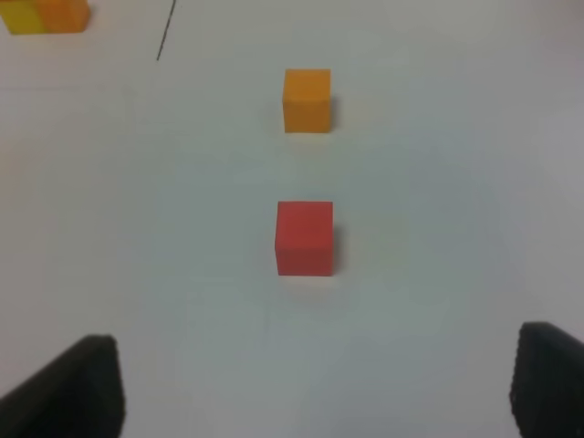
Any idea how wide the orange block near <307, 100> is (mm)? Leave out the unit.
41

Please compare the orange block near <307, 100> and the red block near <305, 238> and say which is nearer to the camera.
red block

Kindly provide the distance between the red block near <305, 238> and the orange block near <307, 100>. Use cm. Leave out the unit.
14.5

